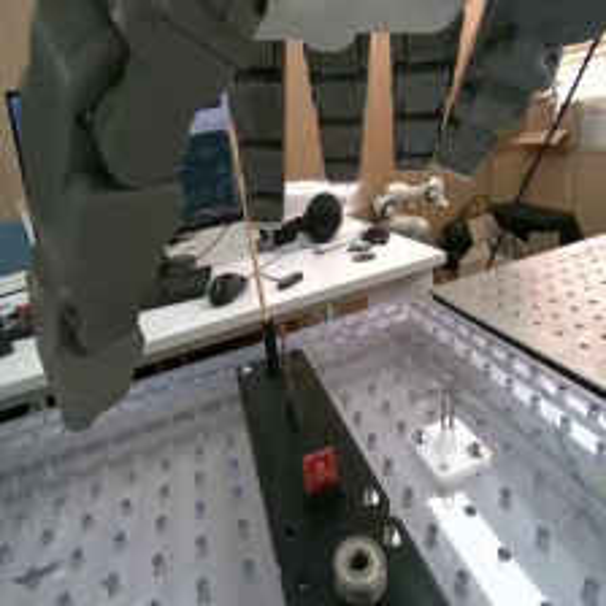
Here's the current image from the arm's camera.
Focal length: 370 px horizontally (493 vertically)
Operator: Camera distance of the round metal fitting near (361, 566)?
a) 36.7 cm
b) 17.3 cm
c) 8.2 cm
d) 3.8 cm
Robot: b) 17.3 cm
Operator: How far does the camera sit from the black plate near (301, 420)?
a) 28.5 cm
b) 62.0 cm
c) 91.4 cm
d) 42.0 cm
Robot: a) 28.5 cm
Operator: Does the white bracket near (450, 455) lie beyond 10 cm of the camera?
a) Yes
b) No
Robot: a) Yes
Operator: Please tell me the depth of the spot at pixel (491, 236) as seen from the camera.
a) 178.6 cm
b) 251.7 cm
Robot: b) 251.7 cm
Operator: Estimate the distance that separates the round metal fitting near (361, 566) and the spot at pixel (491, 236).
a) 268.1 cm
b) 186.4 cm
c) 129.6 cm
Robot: a) 268.1 cm
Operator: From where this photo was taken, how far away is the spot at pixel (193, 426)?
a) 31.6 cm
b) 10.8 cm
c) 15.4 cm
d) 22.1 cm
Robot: a) 31.6 cm
